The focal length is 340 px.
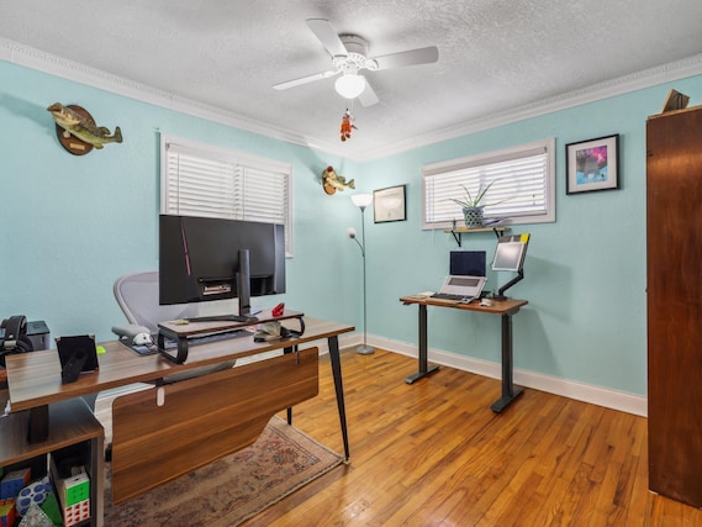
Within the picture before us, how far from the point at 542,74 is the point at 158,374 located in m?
2.98

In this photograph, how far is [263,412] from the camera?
5.30 feet

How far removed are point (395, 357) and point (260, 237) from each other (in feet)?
8.62

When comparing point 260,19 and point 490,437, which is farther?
point 490,437

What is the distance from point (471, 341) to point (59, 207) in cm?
351

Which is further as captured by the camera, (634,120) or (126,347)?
(634,120)

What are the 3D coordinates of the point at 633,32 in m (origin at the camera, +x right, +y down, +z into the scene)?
(1.64, -1.34, 2.01)

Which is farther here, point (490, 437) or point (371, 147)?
point (371, 147)

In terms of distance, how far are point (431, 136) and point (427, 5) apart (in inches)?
75.4

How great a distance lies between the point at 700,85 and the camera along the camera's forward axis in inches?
91.1

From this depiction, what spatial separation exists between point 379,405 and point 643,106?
291 cm

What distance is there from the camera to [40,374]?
3.84 ft

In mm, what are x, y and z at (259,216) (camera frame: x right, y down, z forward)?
(-922, -472, 3453)

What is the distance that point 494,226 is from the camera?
3089mm

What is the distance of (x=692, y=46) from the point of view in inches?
84.0

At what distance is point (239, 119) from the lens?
3.20 meters

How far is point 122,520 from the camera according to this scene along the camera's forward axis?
151 cm

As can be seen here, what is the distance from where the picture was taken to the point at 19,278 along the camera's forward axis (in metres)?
2.15

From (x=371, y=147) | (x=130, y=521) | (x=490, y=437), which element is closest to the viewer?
(x=130, y=521)

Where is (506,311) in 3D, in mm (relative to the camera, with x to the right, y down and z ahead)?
(1137, 353, 2528)

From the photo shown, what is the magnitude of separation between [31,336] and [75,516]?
1296mm

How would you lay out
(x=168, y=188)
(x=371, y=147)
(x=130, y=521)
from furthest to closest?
(x=371, y=147)
(x=168, y=188)
(x=130, y=521)

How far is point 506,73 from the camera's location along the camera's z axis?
2.45 m
